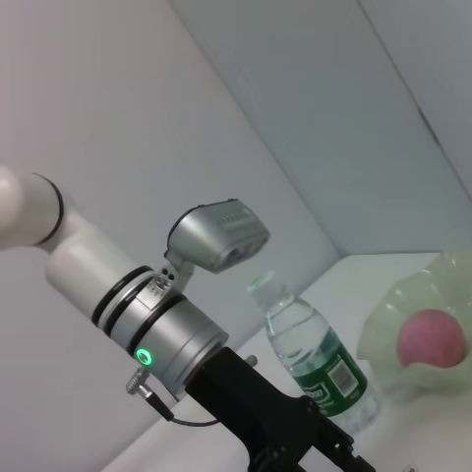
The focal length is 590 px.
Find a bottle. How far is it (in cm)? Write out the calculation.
Position in the image: (321, 366)
Edges: (257, 278), (365, 426)
Apparent span = √((365 − 257)² + (426 − 278)²) = 183 px
Physical span ≈ 17.9 cm
Depth = focal length × physical span ÷ apparent span = 590 × 17.9 ÷ 183 = 57.7 cm
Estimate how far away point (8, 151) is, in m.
0.85
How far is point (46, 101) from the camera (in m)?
0.87
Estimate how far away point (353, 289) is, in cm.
91.2
